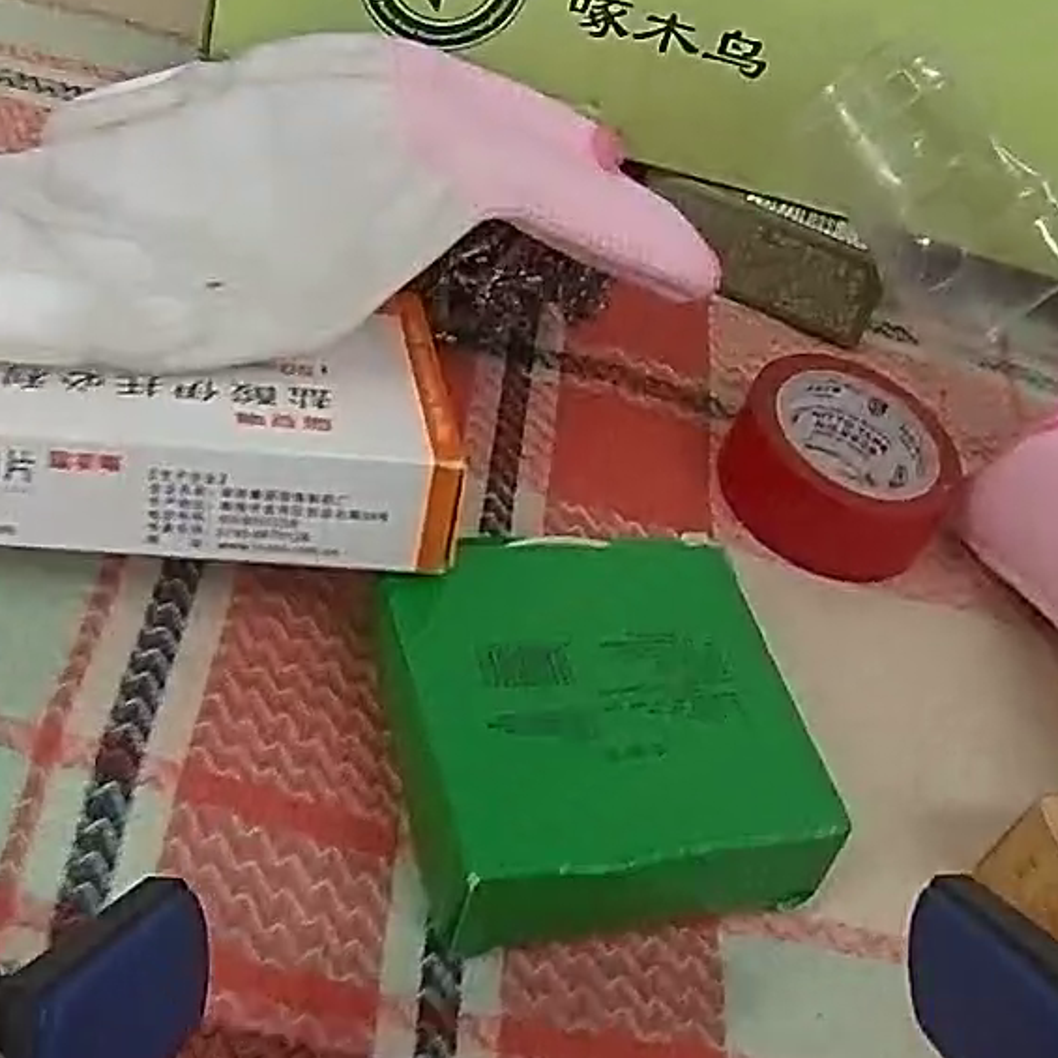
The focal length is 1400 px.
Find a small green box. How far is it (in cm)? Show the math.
Position in the image: (615, 734)
Endpoints: (396, 760), (794, 698)
Apparent span = √((794 − 396)² + (760 − 698)²) = 403 px
Physical span ≈ 6.3 cm
Distance = focal length × physical span ÷ apparent span = 1400 × 6.3 ÷ 403 = 21.9 cm
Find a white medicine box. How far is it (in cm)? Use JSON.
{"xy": [90, 435], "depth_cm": 18.9}
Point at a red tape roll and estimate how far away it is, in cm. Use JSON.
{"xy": [849, 463], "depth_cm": 26.6}
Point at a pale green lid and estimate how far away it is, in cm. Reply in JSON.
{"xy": [764, 23], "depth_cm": 28.8}
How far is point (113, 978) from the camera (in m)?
0.117
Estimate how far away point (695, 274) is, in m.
0.244
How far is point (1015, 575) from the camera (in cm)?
26.8
